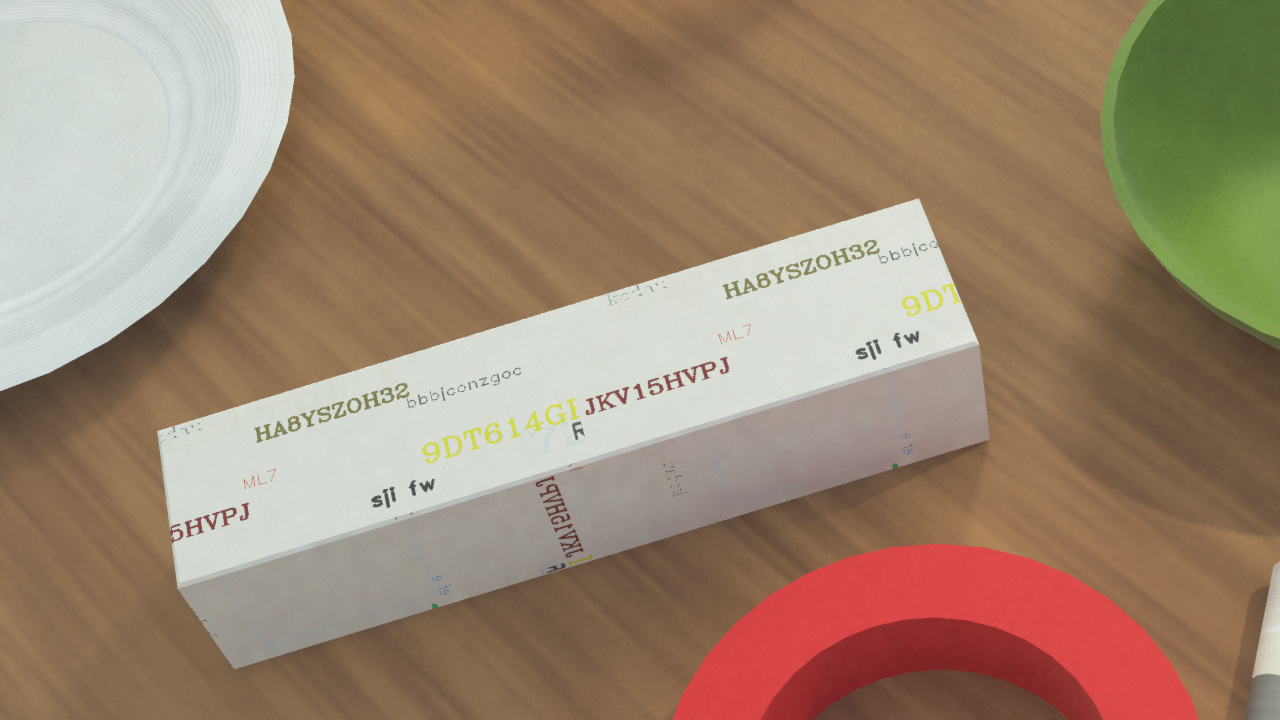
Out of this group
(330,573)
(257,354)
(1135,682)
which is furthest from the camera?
(257,354)

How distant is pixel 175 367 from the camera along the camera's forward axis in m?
0.597

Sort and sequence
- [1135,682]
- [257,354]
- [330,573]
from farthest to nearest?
[257,354], [330,573], [1135,682]

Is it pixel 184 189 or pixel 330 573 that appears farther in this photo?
pixel 184 189

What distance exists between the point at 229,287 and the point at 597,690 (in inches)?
6.42

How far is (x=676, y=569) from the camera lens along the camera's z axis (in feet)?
1.753

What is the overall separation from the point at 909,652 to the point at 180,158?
10.02 inches

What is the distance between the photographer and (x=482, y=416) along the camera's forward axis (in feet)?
1.705

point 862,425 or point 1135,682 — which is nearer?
point 1135,682

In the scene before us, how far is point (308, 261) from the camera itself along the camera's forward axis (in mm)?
609

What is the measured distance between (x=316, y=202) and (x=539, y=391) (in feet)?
0.424

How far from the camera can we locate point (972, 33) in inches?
24.10

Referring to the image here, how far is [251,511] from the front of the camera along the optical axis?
0.516m

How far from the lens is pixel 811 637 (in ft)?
1.609

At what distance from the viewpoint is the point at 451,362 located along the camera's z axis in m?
0.530

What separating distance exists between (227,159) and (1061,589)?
0.855 ft

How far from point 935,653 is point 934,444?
0.055 meters

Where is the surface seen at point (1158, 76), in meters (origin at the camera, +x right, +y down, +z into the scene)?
(0.126, -0.069, 0.557)

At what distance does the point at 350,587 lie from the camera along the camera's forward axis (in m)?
0.524

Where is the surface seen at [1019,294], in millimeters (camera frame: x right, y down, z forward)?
(93, -16, 561)

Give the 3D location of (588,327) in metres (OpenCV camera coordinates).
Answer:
(-0.012, -0.007, 0.529)

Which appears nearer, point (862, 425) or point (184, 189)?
point (862, 425)

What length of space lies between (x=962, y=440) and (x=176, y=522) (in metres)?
0.181
